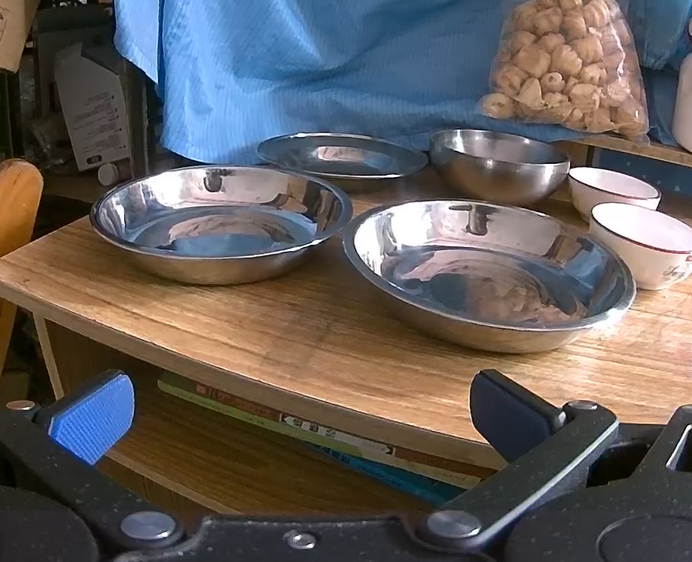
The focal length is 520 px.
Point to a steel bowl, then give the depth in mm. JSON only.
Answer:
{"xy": [499, 166], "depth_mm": 391}

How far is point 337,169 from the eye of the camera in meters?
0.494

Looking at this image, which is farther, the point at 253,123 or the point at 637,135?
the point at 253,123

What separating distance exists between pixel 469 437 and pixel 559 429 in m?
0.107

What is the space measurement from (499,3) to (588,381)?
454 millimetres

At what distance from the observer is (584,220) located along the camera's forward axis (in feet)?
1.389

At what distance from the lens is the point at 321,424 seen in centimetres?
21.9

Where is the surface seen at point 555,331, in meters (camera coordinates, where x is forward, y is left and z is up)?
(0.220, -0.094, -0.023)

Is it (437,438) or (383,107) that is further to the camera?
(383,107)

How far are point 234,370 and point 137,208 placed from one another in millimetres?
165

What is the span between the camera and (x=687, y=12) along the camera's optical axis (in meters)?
0.380

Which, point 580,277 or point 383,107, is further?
point 383,107

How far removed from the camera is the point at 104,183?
553 millimetres

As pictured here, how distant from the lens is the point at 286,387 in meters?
0.219

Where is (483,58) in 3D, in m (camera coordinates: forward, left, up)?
(0.534, -0.158, 0.246)

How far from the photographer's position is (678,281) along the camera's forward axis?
30.4cm

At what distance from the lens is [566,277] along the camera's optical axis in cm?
29.3

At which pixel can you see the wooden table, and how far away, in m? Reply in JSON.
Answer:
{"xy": [296, 326], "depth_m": 0.262}

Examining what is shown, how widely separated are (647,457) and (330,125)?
514 millimetres
